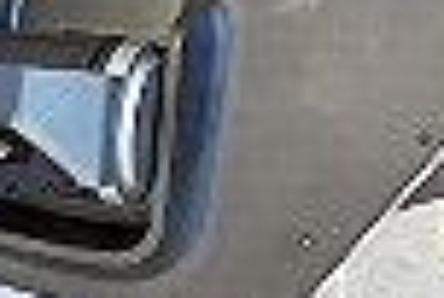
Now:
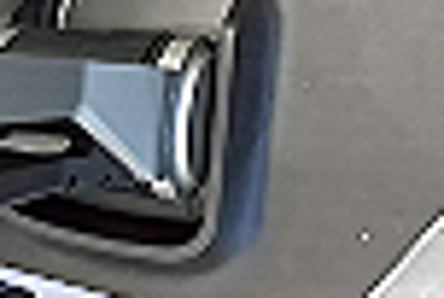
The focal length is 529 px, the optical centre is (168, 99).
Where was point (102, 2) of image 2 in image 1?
[55, 6]
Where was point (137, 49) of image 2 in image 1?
[84, 54]
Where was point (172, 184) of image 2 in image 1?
[118, 189]
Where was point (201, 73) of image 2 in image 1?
[148, 78]
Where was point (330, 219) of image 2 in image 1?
[273, 224]
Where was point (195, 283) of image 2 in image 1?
[143, 288]
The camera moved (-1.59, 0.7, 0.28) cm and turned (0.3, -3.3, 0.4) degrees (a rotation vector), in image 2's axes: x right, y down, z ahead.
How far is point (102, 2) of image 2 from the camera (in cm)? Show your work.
In image 1: (55, 6)
Lens distortion: small
With the camera's turn undone = (55, 6) rotated by (-0.3, 3.3, -0.4) degrees = (86, 10)
Disparity in x = 86 - 102 = -16 px
Pixels from centre = 86 - 168 = -82 px
Depth = (focal length * move right - pixels from centre * move ahead) / disparity = (529 * (-1.59) - (-82) * 0.28) / (-16) = (-841.11 - (-22.96)) / (-16) = -818.15 / (-16) = 51.1 cm
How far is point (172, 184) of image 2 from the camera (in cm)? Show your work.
In image 1: (118, 189)
Lens distortion: small
With the camera's turn undone = (118, 189) rotated by (-0.3, 3.3, -0.4) degrees = (149, 192)
Disparity in x = 149 - 172 = -23 px
Pixels from centre = 149 - 168 = -19 px
Depth = (focal length * move right - pixels from centre * move ahead) / disparity = (529 * (-1.59) - (-19) * 0.28) / (-23) = (-841.11 - (-5.32)) / (-23) = -835.79 / (-23) = 36.3 cm
